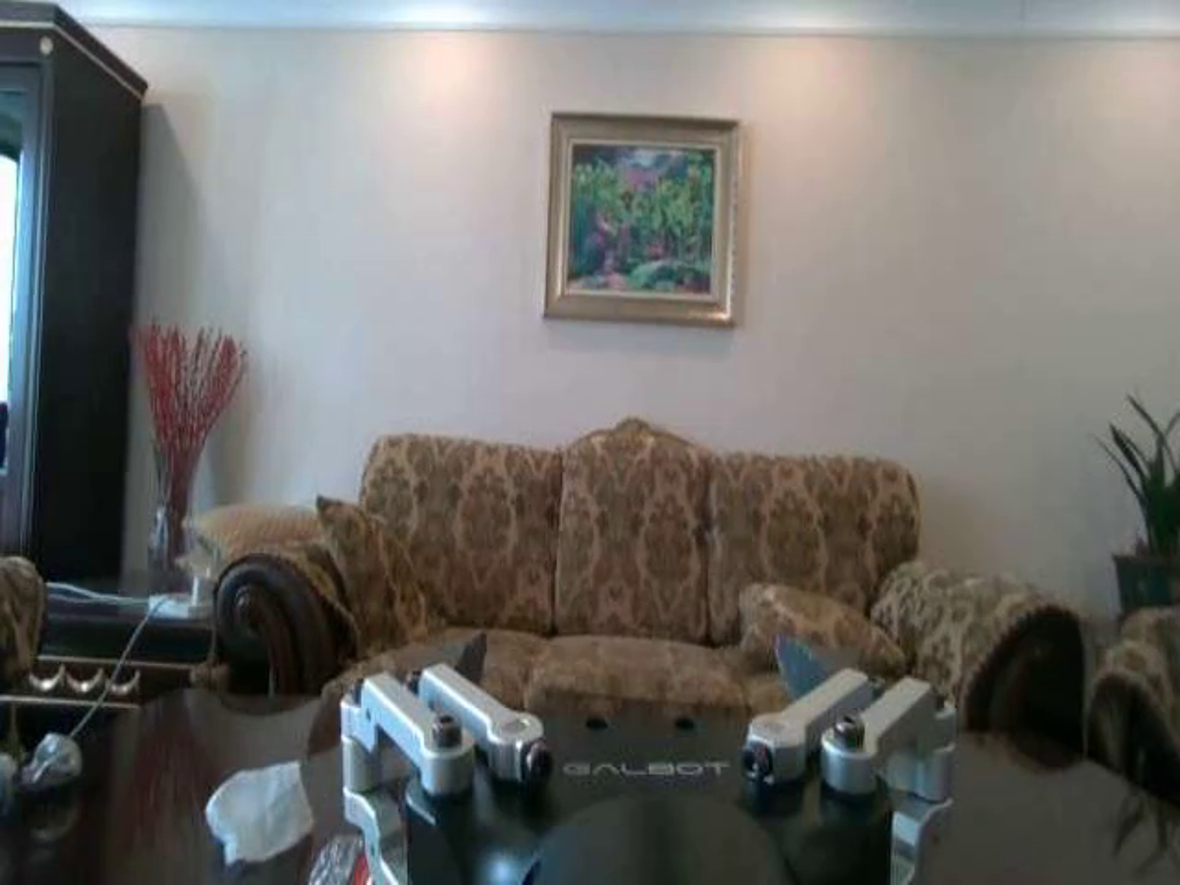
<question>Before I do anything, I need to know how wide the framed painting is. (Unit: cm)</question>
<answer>78 cm</answer>
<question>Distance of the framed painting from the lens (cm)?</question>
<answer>249 cm</answer>
